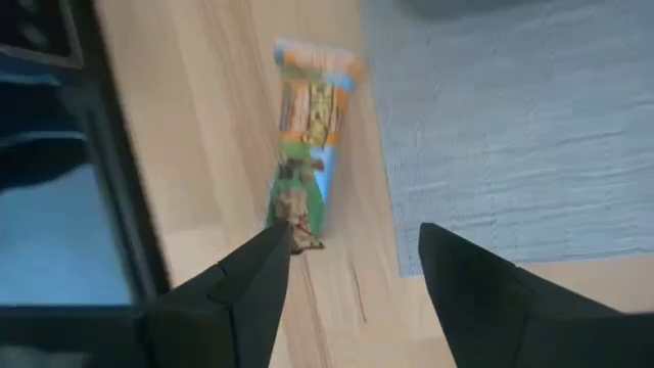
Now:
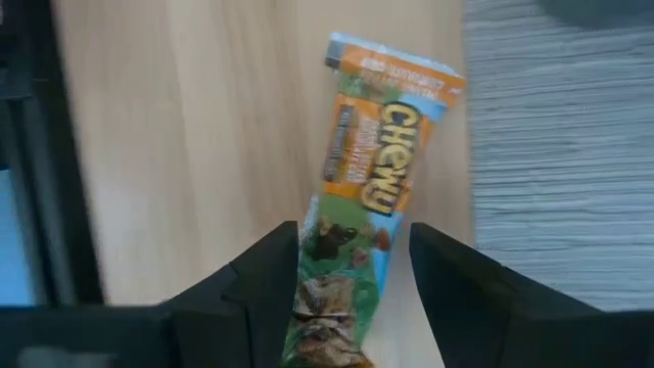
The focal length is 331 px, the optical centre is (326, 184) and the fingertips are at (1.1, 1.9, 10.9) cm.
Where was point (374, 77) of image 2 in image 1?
[305, 66]
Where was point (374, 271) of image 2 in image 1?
[318, 186]
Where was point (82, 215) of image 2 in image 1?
[141, 199]
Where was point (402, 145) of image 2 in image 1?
[325, 106]
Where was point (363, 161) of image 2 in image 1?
[302, 117]
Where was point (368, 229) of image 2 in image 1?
[310, 159]
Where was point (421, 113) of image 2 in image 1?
[335, 86]
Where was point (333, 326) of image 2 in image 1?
[297, 223]
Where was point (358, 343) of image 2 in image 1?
[315, 234]
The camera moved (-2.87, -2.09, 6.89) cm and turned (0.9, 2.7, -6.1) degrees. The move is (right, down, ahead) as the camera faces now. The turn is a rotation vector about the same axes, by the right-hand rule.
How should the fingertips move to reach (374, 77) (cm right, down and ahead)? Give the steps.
Match in image 1: (305, 66)
Lens distortion: small
With the camera's turn undone = (305, 66) rotated by (-0.9, -2.7, 6.1) degrees = (302, 69)
Disparity in x = 302 - 374 = -72 px
Pixels from centre = 302 - 326 = -24 px
Depth = (focal length × move right - pixels from centre × move ahead) / disparity = (331 × (-2.87) - (-24) × 6.89) / (-72) = (-949.97 - (-165.36)) / (-72) = -784.61 / (-72) = 10.9 cm
Right of the camera = (x - centre x) × depth / focal length = (374 - 326) × 10.9 / 331 = 1.6 cm
Down from the camera = (y - centre y) × depth / focal length = (77 - 184) × 10.9 / 331 = -3.5 cm
Offset = (right, down, depth) - fingertips = (1.6, -3.5, 10.9) - (1.1, 1.9, 10.9) = (0.5, -5.4, 0.0) cm
Would closing now pinch that exact spot? no
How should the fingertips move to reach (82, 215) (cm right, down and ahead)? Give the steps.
Match in image 1: (141, 199)
Lens distortion: small
With the camera's turn undone = (141, 199) rotated by (-0.9, -2.7, 6.1) degrees = (119, 184)
Disparity in x = 119 - 82 = 37 px
Pixels from centre = 119 - 326 = -207 px
Depth = (focal length × move right - pixels from centre × move ahead) / disparity = (331 × (-2.87) - (-207) × 6.89) / 37 = (-949.97 - (-1426.23)) / 37 = 476.26 / 37 = 12.9 cm
Right of the camera = (x - centre x) × depth / focal length = (82 - 326) × 12.9 / 331 = -9.5 cm
Down from the camera = (y - centre y) × depth / focal length = (215 - 184) × 12.9 / 331 = 1.2 cm
Offset = (right, down, depth) - fingertips = (-9.5, 1.2, 12.9) - (1.1, 1.9, 10.9) = (-10.6, -0.7, 2.0) cm
Would closing now pinch that exact spot? no
